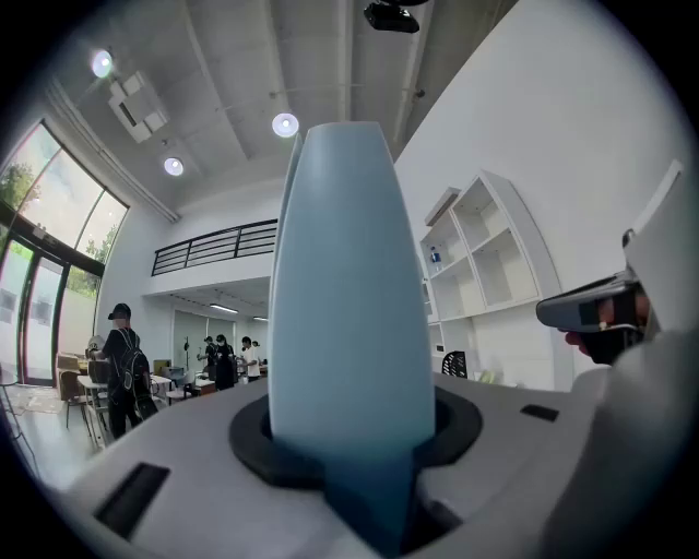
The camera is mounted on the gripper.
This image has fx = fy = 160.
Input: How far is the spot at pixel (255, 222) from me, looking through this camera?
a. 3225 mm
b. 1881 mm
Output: a
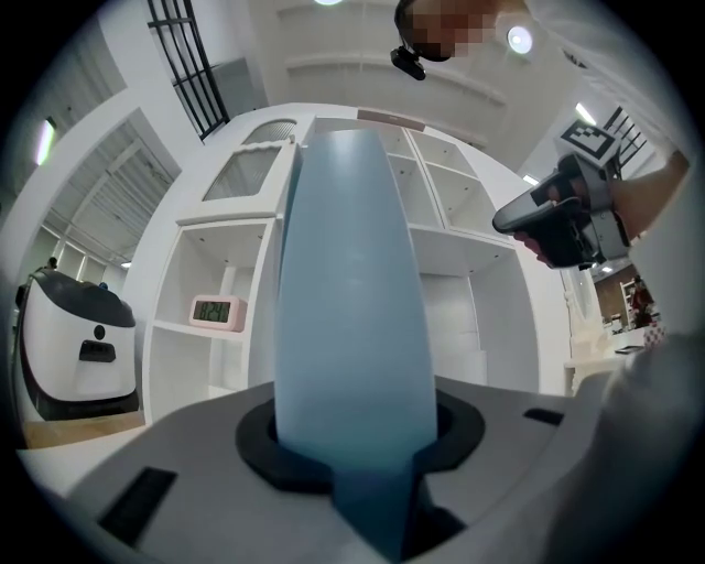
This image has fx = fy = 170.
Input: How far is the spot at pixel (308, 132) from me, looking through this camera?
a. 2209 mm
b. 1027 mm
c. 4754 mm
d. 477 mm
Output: d
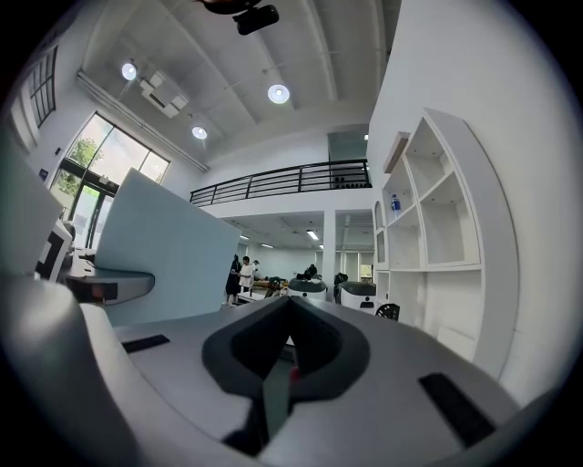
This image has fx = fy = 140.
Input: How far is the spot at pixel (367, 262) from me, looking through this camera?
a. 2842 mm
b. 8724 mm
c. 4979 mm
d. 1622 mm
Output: c
